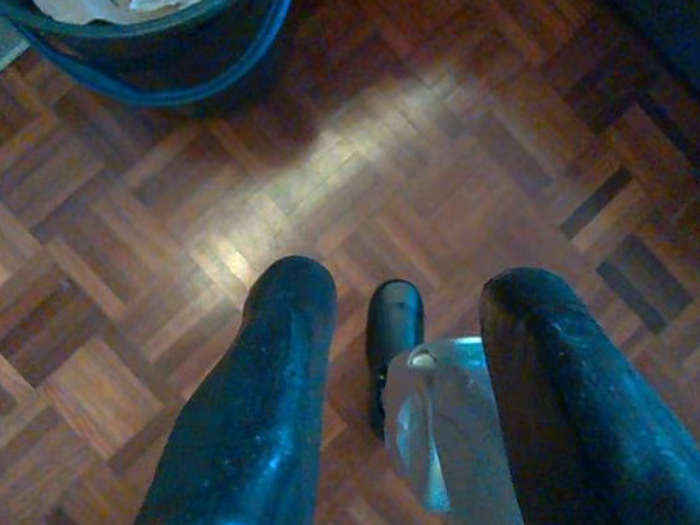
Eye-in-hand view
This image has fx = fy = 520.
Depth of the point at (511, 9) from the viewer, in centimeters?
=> 66.1 centimeters.
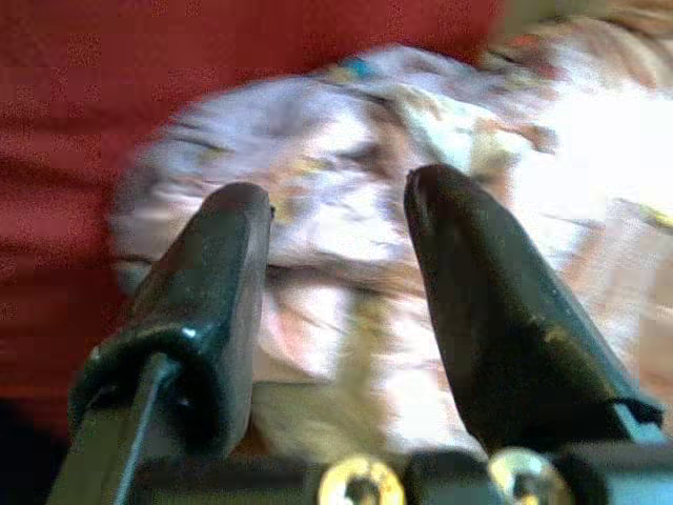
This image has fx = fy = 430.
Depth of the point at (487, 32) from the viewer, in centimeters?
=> 69.8 centimeters.
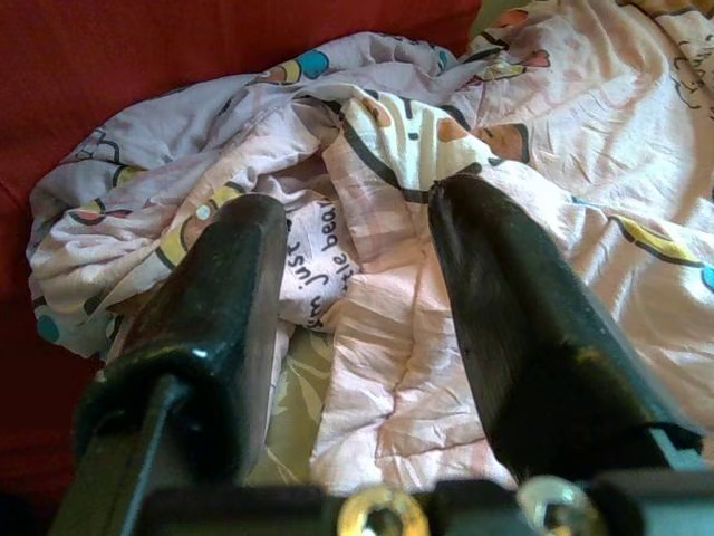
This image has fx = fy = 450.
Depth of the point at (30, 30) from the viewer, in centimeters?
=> 31.6 centimeters.
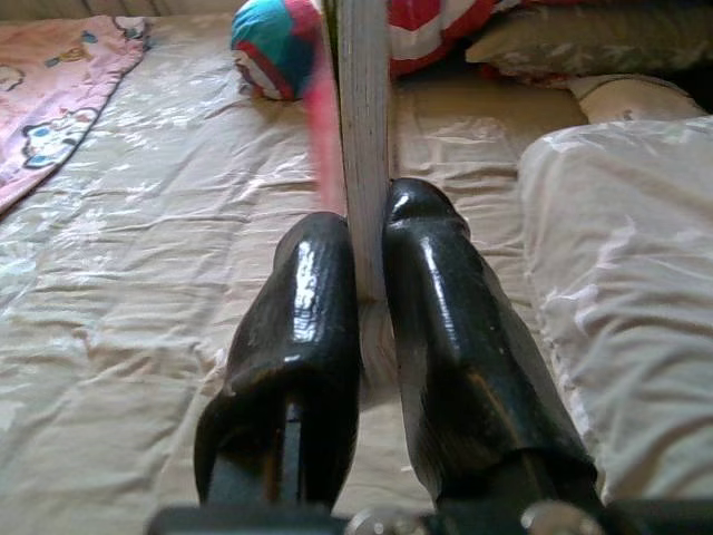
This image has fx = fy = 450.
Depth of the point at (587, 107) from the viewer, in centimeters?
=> 75.2 centimeters.
